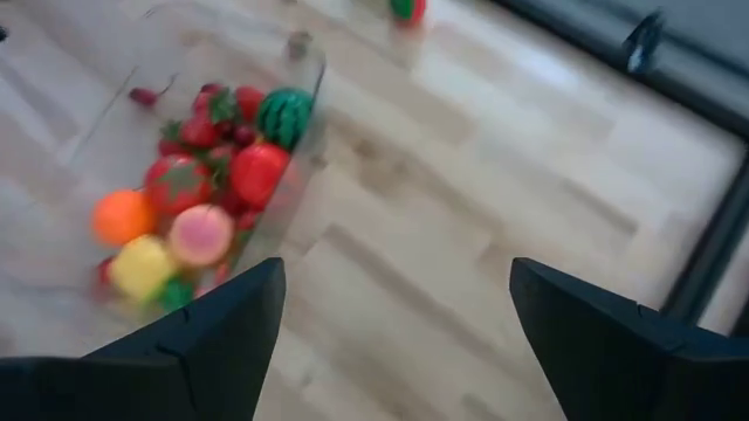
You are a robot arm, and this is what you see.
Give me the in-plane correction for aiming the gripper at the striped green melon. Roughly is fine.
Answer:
Left 9 cm; up 2 cm
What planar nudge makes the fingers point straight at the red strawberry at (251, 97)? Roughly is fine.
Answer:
Left 13 cm; up 3 cm
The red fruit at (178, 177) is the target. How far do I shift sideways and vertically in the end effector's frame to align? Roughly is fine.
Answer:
Left 18 cm; down 4 cm
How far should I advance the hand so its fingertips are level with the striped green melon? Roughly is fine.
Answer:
25 cm
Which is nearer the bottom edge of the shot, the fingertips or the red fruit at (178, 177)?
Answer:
The fingertips
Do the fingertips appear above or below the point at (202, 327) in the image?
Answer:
Above
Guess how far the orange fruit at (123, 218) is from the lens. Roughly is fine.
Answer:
33 cm
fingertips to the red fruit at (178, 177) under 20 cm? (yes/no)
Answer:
No
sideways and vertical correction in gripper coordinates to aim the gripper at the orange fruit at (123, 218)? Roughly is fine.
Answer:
Left 23 cm; down 7 cm
